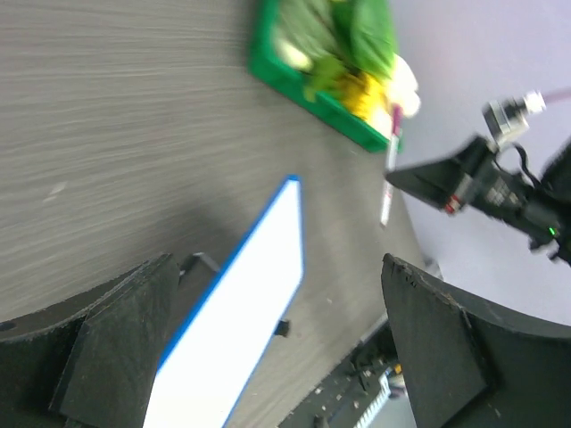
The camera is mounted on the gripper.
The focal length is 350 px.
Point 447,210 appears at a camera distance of 43 cm.
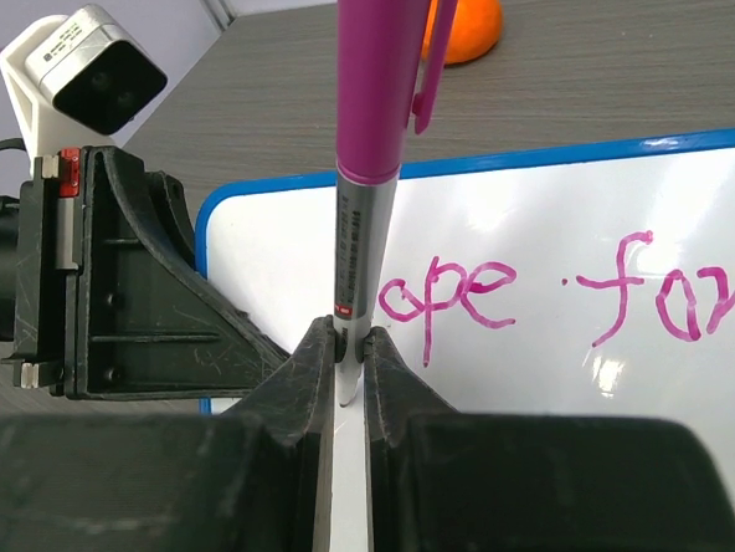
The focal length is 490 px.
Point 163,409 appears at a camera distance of 34 cm.
